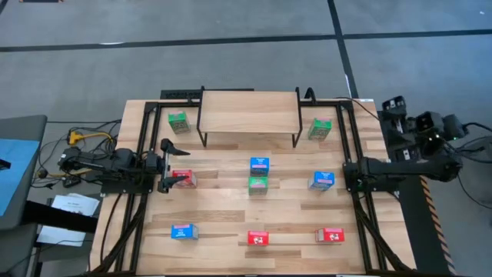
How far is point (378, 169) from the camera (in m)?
0.89
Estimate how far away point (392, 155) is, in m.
0.62
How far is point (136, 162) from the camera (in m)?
0.80
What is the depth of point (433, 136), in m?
0.58
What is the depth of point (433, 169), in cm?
86.6
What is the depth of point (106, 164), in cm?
84.8
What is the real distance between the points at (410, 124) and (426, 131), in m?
0.04
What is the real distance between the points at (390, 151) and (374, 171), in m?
0.30
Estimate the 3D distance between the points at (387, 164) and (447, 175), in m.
0.18
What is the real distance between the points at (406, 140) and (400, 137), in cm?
1.7
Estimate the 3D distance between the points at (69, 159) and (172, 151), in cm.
37.1
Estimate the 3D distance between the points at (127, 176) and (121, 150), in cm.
15.5
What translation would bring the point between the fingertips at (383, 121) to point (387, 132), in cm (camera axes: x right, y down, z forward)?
0.3, 2.8, -1.1
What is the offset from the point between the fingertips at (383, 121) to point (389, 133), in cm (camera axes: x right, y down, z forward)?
0.7, 3.0, -1.0
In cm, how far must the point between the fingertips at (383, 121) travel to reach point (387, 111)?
3.5
